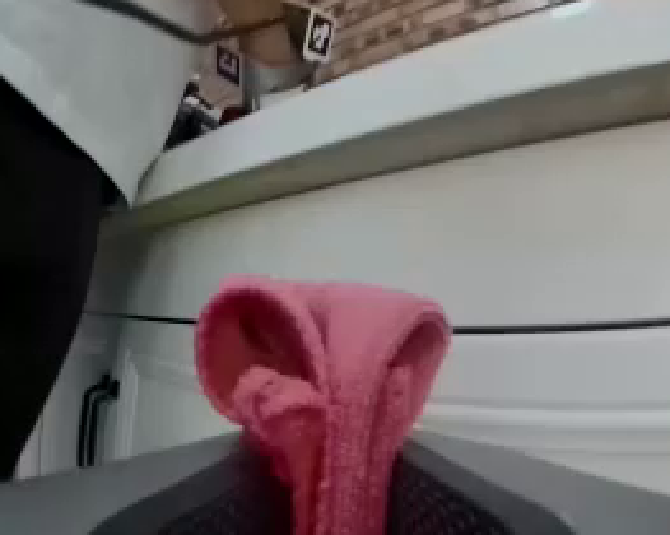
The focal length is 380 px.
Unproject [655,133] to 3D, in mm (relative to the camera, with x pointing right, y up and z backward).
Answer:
(146, 58, -137)

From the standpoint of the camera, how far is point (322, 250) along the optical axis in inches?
9.19

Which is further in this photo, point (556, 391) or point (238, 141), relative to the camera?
point (238, 141)

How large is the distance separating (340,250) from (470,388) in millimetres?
105

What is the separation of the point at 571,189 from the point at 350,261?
0.12 metres

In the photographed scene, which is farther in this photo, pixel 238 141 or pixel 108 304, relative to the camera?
pixel 108 304

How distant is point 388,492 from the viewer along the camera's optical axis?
0.09 meters

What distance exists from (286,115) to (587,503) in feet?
0.75

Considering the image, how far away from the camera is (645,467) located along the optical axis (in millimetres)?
119

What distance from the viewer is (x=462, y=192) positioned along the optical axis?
18.9 cm

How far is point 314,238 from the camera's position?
0.786ft

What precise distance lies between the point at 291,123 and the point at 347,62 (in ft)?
2.76

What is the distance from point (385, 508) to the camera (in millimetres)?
93

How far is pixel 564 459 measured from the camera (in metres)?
0.14

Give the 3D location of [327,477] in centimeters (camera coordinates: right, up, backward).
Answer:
(-0.2, -5.1, -8.8)

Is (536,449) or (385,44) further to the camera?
(385,44)

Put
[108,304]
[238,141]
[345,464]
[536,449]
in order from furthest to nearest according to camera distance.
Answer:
[108,304] → [238,141] → [536,449] → [345,464]

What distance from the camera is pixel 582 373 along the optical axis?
0.460ft

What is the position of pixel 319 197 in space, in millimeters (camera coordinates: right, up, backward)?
(-10, 45, -245)

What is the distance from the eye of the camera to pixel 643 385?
0.12 meters

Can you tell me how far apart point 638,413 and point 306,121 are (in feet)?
0.71

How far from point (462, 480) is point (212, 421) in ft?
0.74

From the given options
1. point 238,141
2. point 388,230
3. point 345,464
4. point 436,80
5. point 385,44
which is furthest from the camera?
point 385,44
